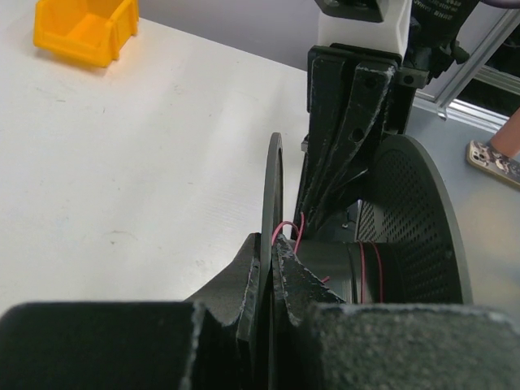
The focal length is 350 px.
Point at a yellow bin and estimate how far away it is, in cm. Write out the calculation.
Position in the image: (83, 28)
Edge pixels: (34, 33), (136, 33)
Size in the image = 136 - 34 = 102 px
Real size: about 17.5 cm
Depth = focal length * real size / size in the image = 350 * 17.5 / 102 = 60.0 cm
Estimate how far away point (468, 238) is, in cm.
62.9
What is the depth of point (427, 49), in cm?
28.2
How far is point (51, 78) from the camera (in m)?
0.587
